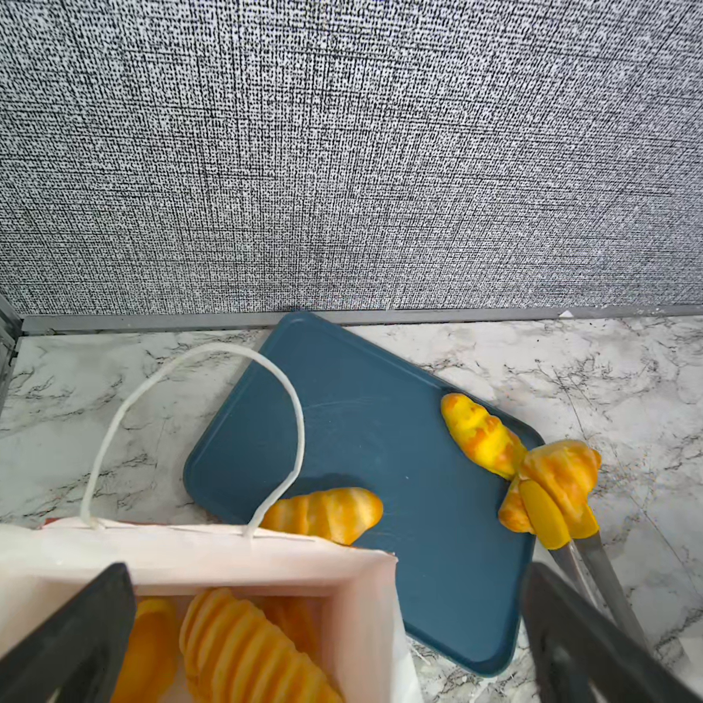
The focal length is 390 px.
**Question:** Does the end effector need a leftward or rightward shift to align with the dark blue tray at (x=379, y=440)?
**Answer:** right

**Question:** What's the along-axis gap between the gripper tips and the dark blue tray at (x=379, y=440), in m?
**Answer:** 0.311

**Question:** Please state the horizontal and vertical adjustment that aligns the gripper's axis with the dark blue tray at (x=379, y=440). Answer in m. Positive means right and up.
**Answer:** 0.076, -0.207

